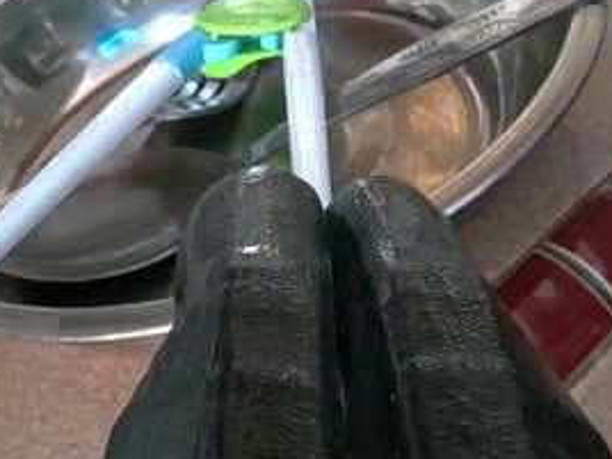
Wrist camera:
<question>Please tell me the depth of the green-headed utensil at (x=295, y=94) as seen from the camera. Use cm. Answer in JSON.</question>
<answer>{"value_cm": 17.2}</answer>
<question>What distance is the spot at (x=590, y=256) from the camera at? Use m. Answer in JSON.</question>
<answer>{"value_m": 0.160}</answer>
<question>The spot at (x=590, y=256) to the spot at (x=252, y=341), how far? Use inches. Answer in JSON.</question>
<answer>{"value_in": 4.2}</answer>
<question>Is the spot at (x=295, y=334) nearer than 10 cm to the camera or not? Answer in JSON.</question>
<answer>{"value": true}</answer>
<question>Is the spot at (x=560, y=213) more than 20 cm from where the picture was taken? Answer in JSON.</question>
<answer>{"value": false}</answer>
